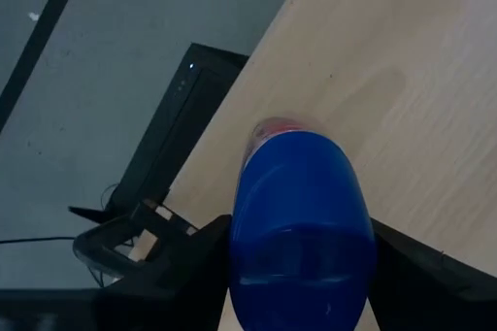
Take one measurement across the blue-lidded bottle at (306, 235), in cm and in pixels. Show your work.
Physical size ≈ 3.8 cm
Endpoints: (230, 235), (373, 235)
Size in pixels = 373 − 230 = 143 px
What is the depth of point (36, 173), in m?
1.17
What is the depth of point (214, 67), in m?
0.68
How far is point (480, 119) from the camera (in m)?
0.17
